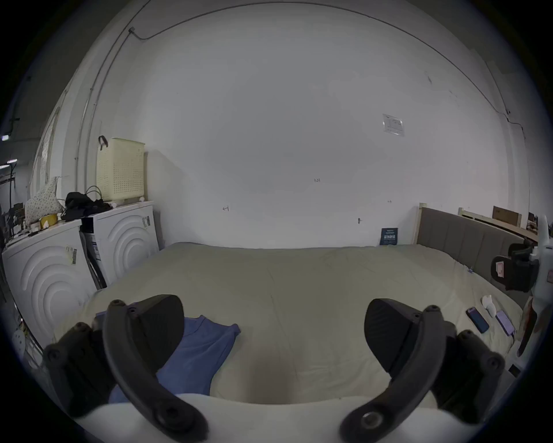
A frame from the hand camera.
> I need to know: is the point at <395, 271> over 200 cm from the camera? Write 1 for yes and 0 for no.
0
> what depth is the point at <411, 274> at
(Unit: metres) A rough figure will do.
0.63 m
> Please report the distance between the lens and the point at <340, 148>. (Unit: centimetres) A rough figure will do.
101 cm
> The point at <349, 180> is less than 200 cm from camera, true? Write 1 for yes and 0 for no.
1
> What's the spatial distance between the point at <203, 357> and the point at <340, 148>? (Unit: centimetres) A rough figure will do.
129 cm
